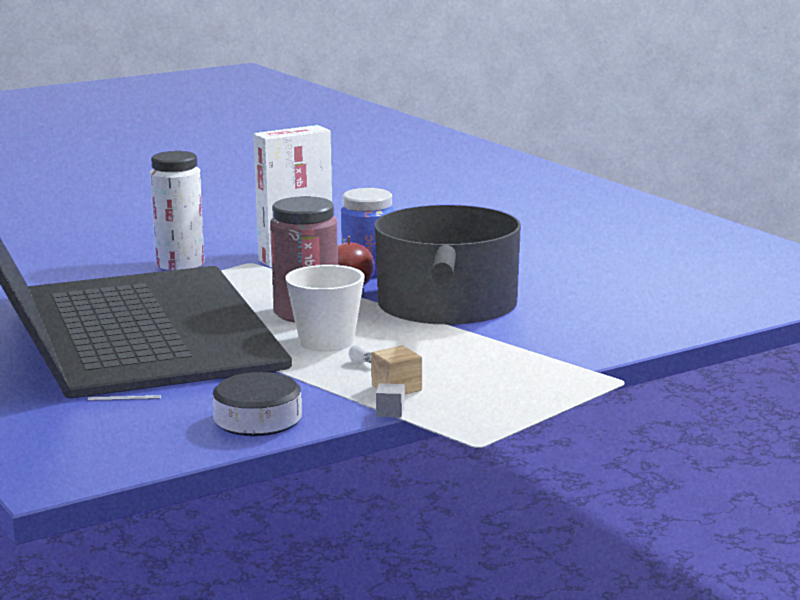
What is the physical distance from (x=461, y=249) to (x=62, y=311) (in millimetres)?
461

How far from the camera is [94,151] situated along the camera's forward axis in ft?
8.511

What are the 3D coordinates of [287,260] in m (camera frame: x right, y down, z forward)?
(-0.126, -0.044, 1.750)

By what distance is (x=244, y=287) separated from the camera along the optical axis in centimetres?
190.1

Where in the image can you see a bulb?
(359, 354)

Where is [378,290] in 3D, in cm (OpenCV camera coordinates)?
(-2.5, -1.1, 182.4)

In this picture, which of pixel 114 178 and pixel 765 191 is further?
pixel 765 191

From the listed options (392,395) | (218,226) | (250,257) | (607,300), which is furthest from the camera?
(218,226)

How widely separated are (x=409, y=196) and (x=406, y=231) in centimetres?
42.4

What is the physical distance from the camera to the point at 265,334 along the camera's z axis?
1707 mm

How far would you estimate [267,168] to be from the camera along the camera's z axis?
1940mm

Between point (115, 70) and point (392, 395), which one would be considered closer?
point (392, 395)

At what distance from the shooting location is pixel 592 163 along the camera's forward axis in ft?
13.394

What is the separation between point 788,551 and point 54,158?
1357 millimetres

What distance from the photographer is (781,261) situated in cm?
198.7

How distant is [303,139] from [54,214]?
1.537 ft

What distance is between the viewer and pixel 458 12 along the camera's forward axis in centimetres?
395.0

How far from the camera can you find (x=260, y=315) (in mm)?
1803
